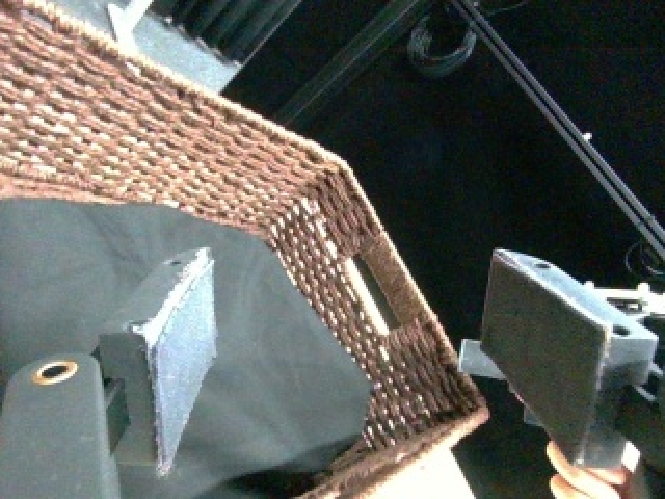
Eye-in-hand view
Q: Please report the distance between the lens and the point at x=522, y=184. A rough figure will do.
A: 127 centimetres
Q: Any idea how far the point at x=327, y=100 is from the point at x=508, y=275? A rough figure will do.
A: 162 centimetres
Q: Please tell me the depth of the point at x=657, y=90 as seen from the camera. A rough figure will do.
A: 111 centimetres
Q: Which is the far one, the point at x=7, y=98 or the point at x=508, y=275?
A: the point at x=7, y=98
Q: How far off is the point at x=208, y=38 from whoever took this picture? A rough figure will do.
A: 237 centimetres
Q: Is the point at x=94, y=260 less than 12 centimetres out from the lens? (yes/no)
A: no
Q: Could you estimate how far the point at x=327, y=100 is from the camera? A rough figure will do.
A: 162 centimetres
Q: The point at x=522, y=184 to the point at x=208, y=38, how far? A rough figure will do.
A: 187 centimetres
